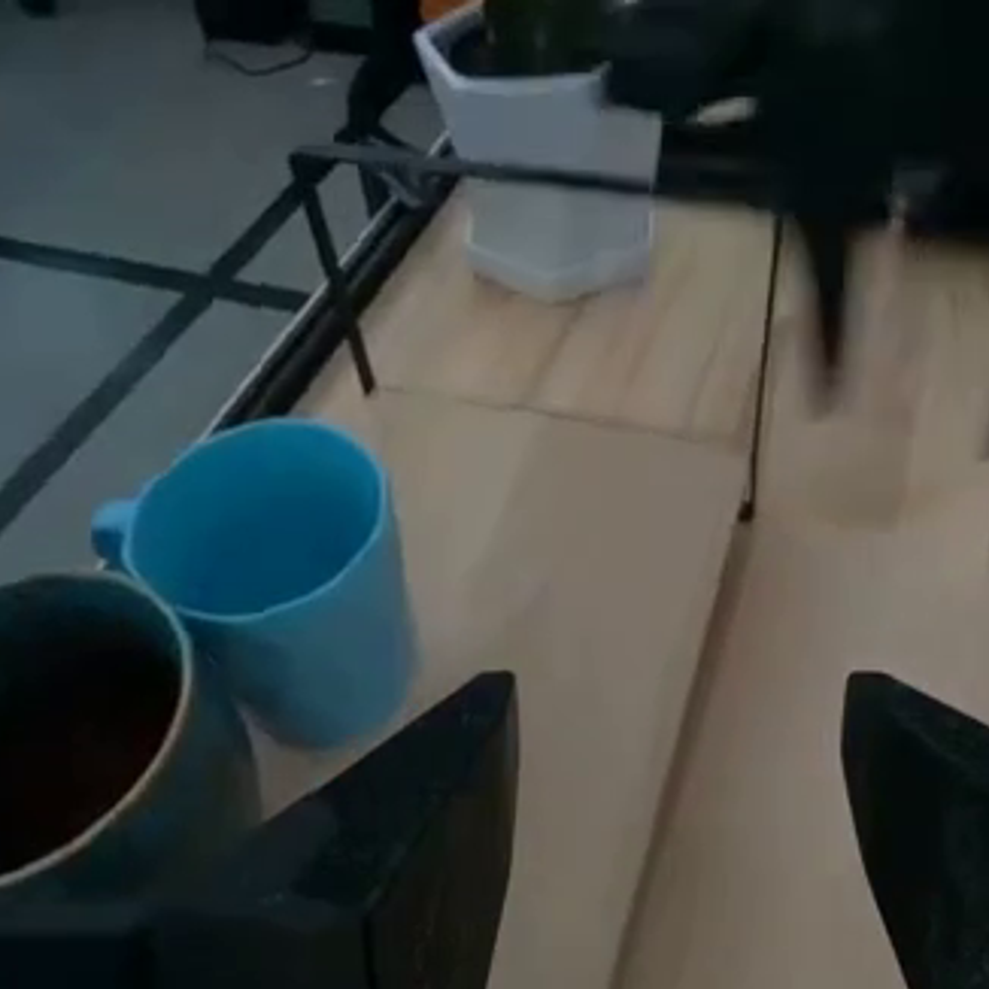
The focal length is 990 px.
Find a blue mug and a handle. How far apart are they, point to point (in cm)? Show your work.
Blue mug: pixel (253, 535), depth ≈ 36.4 cm
Handle: pixel (110, 520), depth ≈ 33.8 cm
Offset in the image plane ≈ 4.1 cm
Depth offset = 36.4 − 33.8 = 2.6 cm
Distance = √(offset in the image plane² + depth offset²) = √(4.1² + 2.6²) = 4.9 cm
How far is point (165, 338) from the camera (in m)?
2.061
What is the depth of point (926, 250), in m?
0.642
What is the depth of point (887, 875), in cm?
9.4
